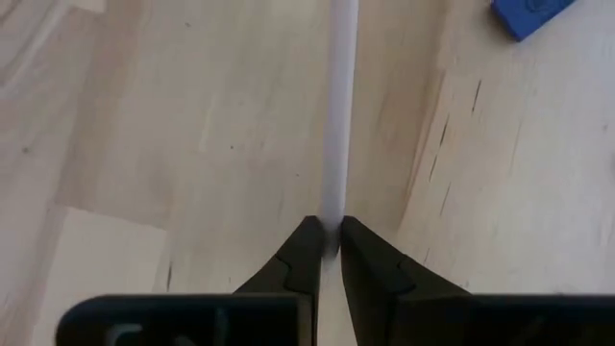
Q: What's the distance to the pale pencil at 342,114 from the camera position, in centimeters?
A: 10.3 centimeters or so.
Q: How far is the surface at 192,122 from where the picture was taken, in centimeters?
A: Close to 12.7 centimeters.
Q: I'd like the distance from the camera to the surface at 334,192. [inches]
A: I'd say 4.1 inches.
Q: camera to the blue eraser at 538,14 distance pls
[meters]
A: About 0.130 meters from the camera.
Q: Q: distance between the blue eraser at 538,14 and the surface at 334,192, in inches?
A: About 4.7 inches, straight-line.
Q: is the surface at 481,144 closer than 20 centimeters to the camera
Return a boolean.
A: true
